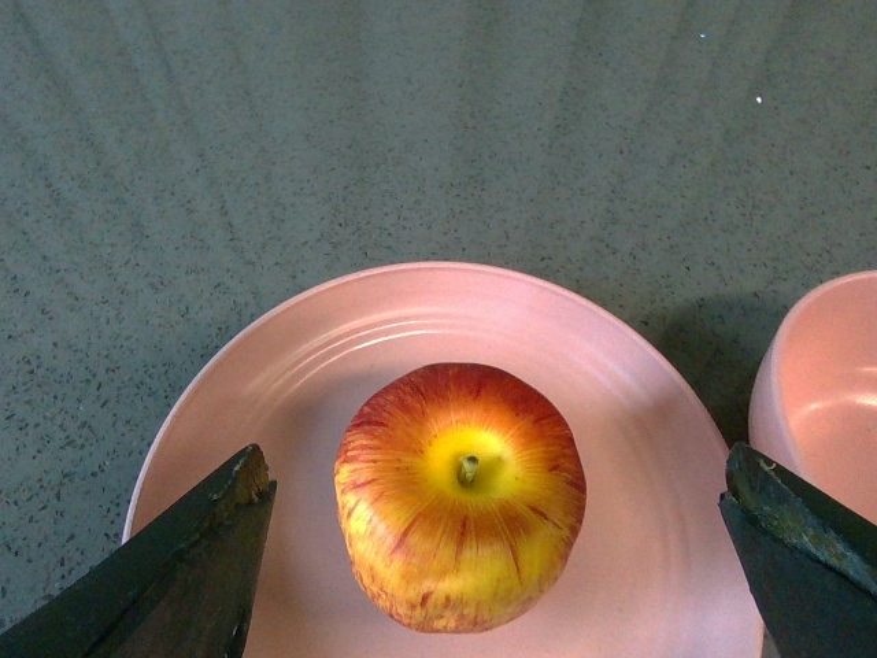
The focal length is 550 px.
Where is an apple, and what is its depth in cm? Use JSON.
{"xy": [461, 476], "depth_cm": 13.6}
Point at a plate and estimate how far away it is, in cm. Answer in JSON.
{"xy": [650, 586], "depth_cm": 17.8}
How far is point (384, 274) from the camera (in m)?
0.222
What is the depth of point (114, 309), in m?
0.241
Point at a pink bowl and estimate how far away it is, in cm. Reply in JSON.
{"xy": [814, 394], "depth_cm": 22.0}
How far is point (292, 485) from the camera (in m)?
0.194
